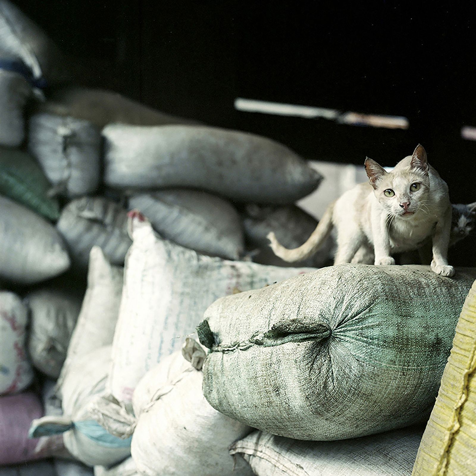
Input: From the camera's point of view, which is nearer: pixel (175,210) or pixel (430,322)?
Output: pixel (430,322)
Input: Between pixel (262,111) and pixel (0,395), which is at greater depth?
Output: pixel (0,395)
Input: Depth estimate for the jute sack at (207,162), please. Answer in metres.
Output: 2.92
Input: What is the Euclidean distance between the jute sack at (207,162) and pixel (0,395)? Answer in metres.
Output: 1.16
